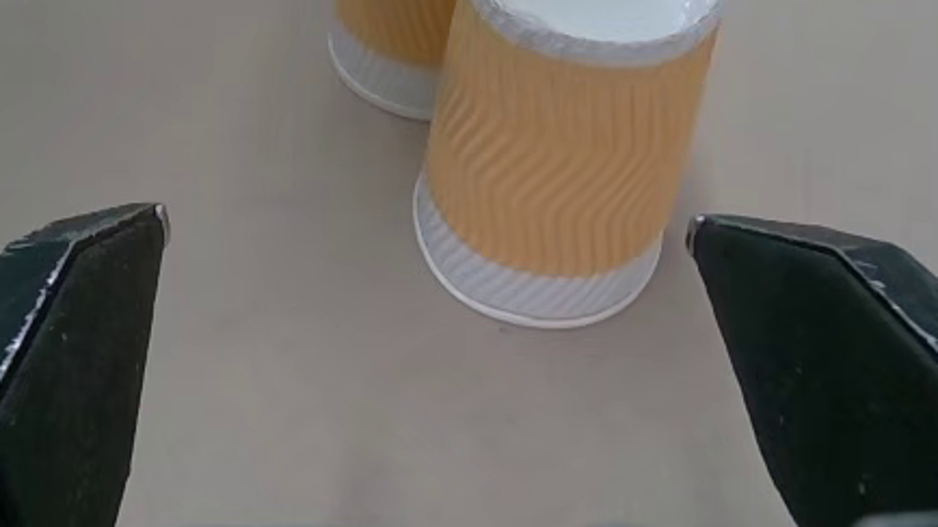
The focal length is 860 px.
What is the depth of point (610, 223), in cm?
18.8
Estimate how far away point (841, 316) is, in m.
0.074
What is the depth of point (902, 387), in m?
0.066
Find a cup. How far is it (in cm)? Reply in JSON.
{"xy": [586, 14], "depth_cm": 16.4}
